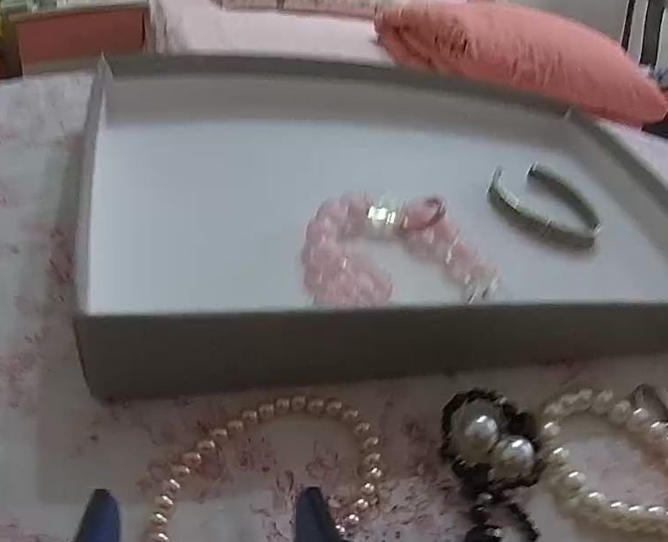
the point at (x=559, y=371) camera depth (centimetres): 19.7
est. distance the point at (x=38, y=258) to the point at (x=559, y=371) (centimetres): 20.3
Euclidean the point at (x=217, y=476)–the point at (x=45, y=17) (centimetres): 188.6
the point at (x=12, y=9) depth from viewpoint (centimetres): 149.7
dist the point at (x=12, y=9) to the point at (x=639, y=176) (centimetres): 191.2
far object the point at (x=38, y=258) vs the point at (x=156, y=437): point at (x=38, y=258)
the point at (x=45, y=17) distance to camera (centimetres): 151.8
distance camera to the point at (x=217, y=476) (centimetres): 13.6
